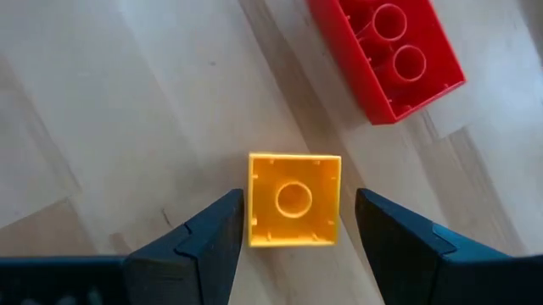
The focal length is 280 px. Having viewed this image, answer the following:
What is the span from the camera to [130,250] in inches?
4.42

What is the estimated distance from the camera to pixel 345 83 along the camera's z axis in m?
0.118

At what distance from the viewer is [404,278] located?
0.074 m

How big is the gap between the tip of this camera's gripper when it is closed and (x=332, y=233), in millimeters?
18

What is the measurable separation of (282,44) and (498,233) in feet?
0.441

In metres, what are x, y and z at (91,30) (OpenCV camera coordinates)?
(-0.072, -0.048, 0.106)

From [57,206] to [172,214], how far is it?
0.045m

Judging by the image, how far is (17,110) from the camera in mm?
105

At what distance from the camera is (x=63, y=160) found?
0.107 m

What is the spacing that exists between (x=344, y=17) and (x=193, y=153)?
0.250ft

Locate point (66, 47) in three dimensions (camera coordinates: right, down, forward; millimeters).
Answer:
(-81, -41, 105)

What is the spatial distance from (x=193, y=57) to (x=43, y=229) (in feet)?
0.298

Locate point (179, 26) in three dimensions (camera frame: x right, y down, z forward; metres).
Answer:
(-0.039, -0.051, 0.110)

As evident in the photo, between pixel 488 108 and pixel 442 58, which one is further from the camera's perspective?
pixel 488 108

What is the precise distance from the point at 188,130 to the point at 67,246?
0.067 meters

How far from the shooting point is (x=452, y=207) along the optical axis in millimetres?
127

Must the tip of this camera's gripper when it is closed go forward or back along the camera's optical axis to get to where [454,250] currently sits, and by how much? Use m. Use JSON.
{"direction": "back", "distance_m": 0.048}

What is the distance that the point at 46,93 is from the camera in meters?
0.105

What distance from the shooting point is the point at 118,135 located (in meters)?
0.109

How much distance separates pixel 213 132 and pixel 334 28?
0.062m

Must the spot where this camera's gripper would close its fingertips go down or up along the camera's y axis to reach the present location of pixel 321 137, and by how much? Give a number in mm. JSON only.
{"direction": "up", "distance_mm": 25}

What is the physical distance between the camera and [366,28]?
0.096m

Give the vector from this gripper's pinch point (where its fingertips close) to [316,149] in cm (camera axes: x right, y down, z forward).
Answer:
(0.6, -2.0, 0.9)
